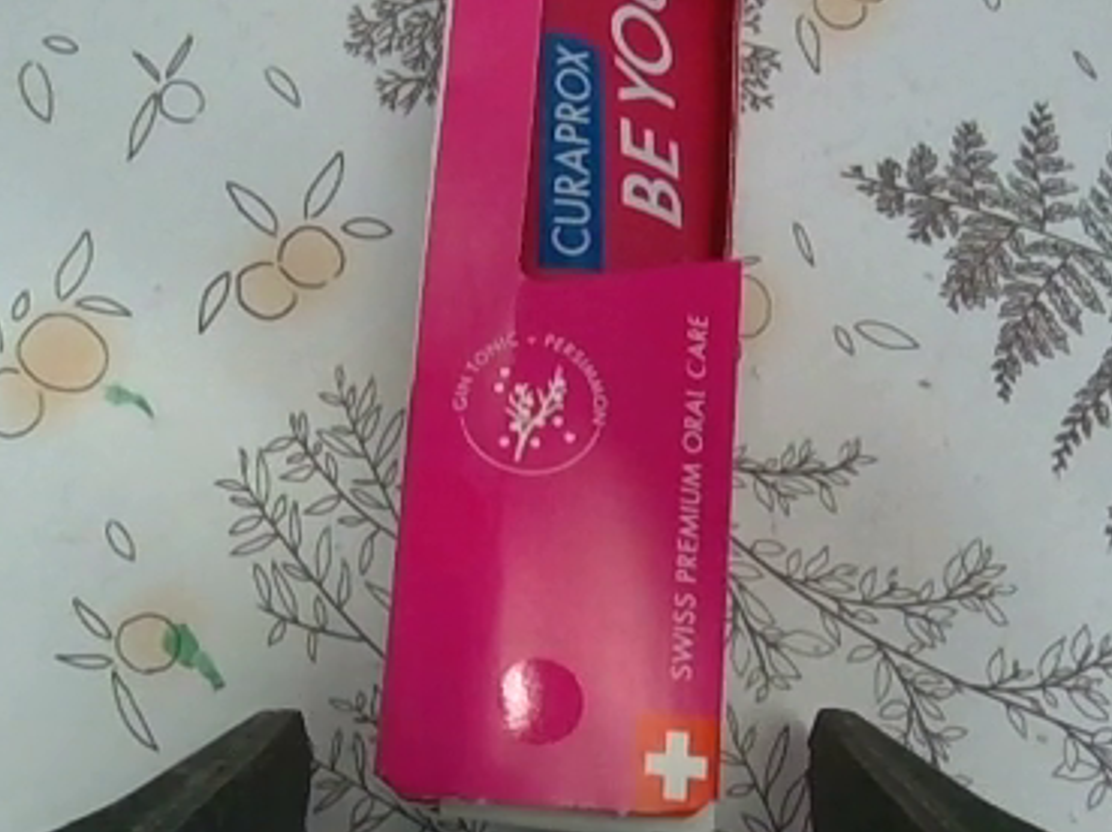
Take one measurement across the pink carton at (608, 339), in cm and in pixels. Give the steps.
Physical span ≈ 3.5 cm
Opposite edges: (420, 331), (736, 346)
Span in pixels = √((736 - 420)² + (346 - 331)²) = 316 px
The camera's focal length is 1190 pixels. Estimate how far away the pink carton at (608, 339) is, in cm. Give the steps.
Distance = focal length · physical span / span in pixels = 1190 · 3.5 / 316 = 13.2 cm
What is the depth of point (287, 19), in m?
0.175
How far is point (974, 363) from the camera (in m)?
0.170
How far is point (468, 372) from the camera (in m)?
0.127
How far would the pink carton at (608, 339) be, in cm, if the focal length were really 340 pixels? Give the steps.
Distance = focal length · physical span / span in pixels = 340 · 3.5 / 316 = 3.8 cm
